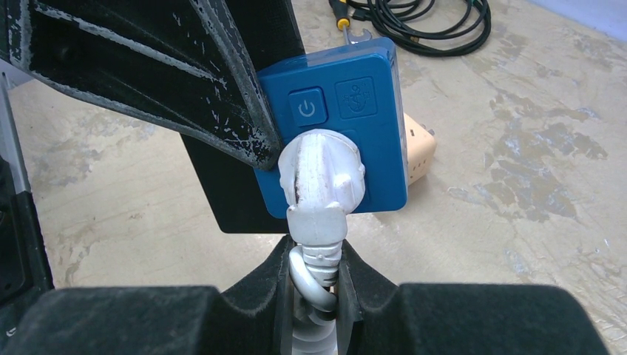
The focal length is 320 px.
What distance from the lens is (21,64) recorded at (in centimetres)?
9.1

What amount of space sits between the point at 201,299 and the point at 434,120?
37.6 centimetres

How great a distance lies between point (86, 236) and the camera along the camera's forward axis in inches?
13.22

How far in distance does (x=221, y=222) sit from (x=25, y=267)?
0.284 metres

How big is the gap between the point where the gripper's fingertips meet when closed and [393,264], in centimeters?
16.4

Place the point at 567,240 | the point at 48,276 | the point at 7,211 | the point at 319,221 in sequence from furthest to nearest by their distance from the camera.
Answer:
1. the point at 7,211
2. the point at 48,276
3. the point at 567,240
4. the point at 319,221

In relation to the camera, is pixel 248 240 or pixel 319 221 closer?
pixel 319 221

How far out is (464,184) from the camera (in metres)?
0.324

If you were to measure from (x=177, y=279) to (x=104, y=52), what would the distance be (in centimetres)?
25.0

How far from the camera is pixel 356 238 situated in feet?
1.004

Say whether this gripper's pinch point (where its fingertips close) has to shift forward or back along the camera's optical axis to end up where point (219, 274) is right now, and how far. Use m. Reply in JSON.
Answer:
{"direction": "forward", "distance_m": 0.152}

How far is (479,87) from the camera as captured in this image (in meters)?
0.392

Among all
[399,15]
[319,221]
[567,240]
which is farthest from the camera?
[399,15]

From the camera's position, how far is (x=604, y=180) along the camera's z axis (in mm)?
312

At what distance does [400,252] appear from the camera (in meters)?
0.294

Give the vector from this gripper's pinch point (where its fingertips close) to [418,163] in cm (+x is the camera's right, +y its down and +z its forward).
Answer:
(9.3, -4.3, 14.7)

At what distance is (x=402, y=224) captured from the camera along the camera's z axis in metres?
0.309

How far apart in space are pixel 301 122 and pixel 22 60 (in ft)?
0.269

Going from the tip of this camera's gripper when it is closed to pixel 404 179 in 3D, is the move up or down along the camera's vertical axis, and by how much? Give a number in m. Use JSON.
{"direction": "up", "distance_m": 0.027}

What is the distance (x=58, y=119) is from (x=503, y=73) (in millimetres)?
594

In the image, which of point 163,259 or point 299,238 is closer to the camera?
point 299,238

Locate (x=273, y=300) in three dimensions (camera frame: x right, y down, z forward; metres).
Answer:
(-0.010, 0.027, 0.073)

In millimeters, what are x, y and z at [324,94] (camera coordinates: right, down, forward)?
(2, -30, 109)

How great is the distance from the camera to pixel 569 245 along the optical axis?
0.925ft

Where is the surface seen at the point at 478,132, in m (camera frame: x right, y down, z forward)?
(0.177, -0.055, 0.356)

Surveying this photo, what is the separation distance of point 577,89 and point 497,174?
168 mm
